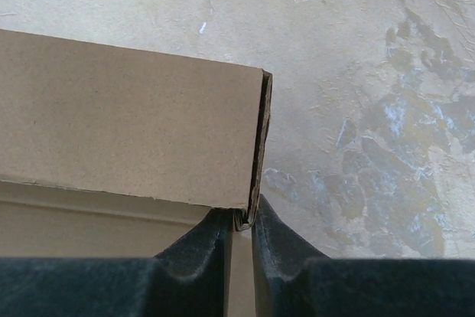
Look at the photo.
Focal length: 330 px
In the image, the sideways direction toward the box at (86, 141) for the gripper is left.
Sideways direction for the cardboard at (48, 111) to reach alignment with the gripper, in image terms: right.
